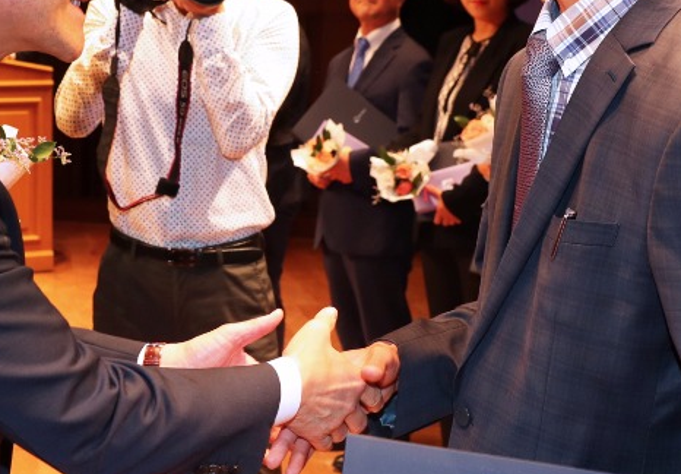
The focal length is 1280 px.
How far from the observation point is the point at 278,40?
10.2 feet

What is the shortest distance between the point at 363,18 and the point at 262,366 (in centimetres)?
369

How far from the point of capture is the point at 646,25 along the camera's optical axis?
1437mm

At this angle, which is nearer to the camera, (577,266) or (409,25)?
(577,266)

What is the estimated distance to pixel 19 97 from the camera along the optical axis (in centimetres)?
714

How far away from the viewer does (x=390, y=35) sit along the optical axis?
16.6ft

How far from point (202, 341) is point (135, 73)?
1.13m

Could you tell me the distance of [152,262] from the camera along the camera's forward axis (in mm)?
2893

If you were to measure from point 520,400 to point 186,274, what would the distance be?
1.51 m

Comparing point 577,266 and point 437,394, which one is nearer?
point 577,266

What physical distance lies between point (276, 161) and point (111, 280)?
1.52 metres

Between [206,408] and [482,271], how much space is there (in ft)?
1.39

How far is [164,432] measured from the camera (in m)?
1.51

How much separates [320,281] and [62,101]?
15.4 ft

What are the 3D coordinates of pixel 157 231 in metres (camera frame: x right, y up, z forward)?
(-0.41, 0.01, 2.88)

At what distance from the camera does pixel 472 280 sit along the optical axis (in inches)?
164

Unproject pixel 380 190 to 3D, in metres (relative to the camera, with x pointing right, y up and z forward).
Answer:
(0.13, 0.16, 4.32)

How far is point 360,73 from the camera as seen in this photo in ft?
16.6

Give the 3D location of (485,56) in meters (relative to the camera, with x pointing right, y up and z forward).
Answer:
(0.50, 0.62, 4.39)

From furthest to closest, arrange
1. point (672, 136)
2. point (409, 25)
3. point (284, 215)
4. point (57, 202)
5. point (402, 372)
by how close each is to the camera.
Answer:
1. point (57, 202)
2. point (409, 25)
3. point (284, 215)
4. point (402, 372)
5. point (672, 136)

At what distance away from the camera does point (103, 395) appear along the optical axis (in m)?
1.46

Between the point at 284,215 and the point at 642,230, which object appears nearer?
the point at 642,230

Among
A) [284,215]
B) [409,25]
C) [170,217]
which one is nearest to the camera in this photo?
[170,217]
